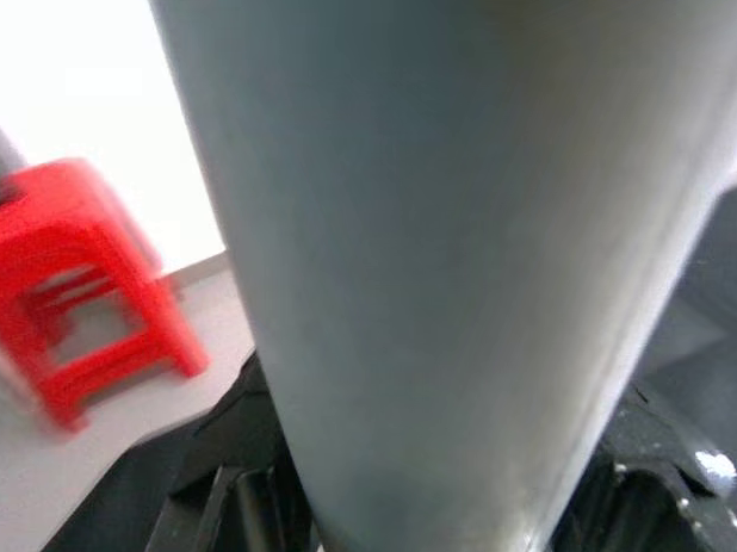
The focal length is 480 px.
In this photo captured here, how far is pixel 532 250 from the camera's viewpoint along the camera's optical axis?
0.039 metres

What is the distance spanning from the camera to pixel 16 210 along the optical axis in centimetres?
79.8

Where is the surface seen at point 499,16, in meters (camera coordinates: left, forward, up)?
(-0.008, 0.030, 0.016)

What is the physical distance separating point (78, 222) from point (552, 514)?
2.938ft

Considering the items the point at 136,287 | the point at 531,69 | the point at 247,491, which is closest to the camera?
the point at 531,69

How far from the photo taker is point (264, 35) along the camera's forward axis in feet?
0.108

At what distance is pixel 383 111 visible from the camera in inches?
1.33

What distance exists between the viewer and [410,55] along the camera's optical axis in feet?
0.103

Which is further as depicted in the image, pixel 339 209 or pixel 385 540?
pixel 385 540

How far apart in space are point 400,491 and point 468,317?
0.024 meters

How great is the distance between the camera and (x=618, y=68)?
3.2 cm

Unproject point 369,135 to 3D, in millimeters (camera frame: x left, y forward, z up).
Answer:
(0, 35, 10)

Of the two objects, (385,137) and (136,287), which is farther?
(136,287)

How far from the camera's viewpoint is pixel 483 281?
0.135 ft

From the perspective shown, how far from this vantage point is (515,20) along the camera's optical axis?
0.098 feet

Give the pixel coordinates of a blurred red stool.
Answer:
(78, 278)

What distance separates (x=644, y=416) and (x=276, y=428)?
50 millimetres
